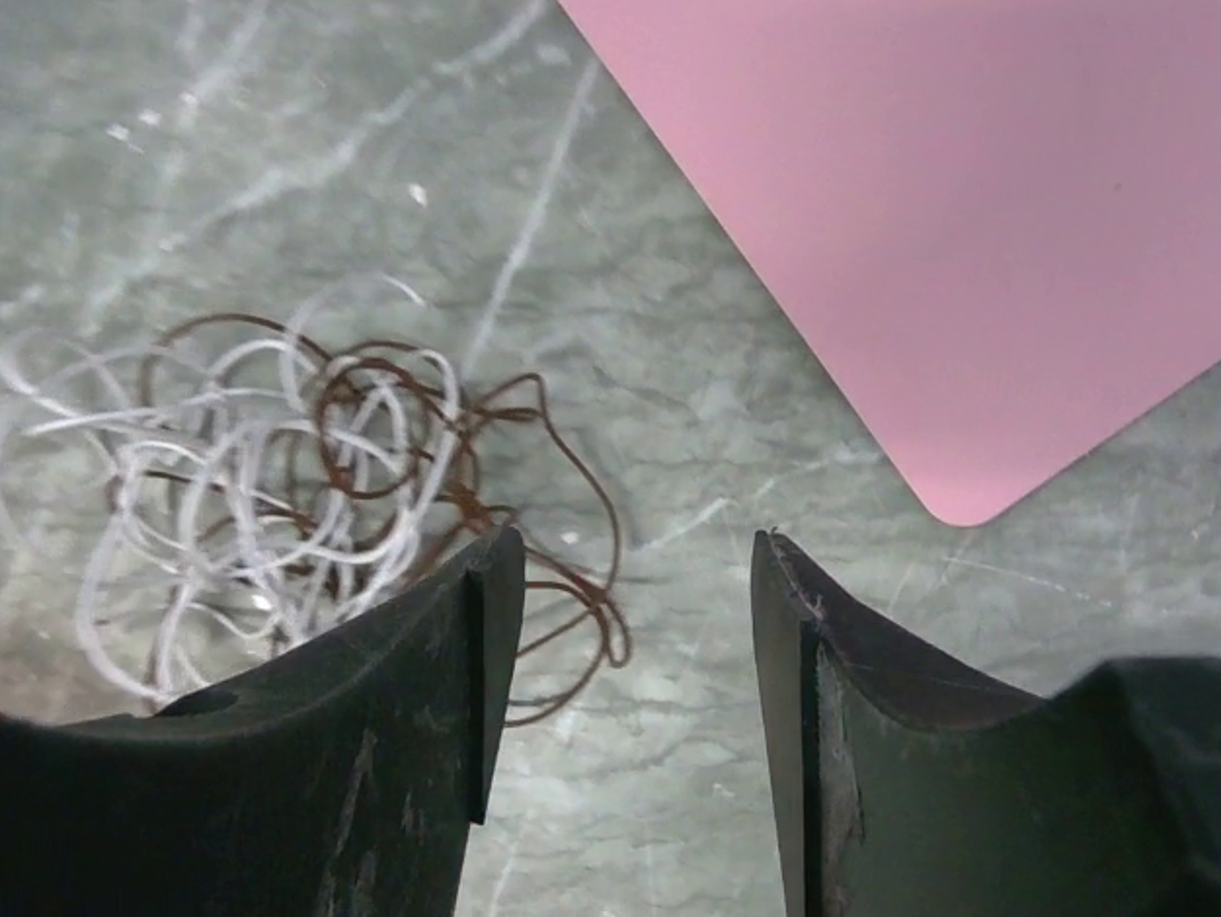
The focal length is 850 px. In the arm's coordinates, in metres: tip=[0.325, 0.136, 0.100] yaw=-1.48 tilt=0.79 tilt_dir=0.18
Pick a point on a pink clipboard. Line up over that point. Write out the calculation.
Pink clipboard: at (1040, 176)
Going straight down, the gripper lands at: (680, 482)
Offset right in the image: about 0.097 m
Offset up in the image: about 0.084 m
Image right, in the arm's axes = (cos(yaw), sin(yaw)) = (cos(-1.48), sin(-1.48)) = (0.091, -0.996)
Image up, in the arm's axes = (-sin(yaw), cos(yaw)) = (0.996, 0.091)
Move = offset right * image right + offset up * image up = 0.097 * (0.091, -0.996) + 0.084 * (0.996, 0.091) = (0.092, -0.089) m
Target = tip + move = (0.325, 0.136) + (0.092, -0.089) = (0.417, 0.047) m
Distance to move = sqrt(0.092^2 + (-0.089)^2) = 0.128 m
Lined up to begin with (within 0.02 m)? 0.128 >= 0.02, so no
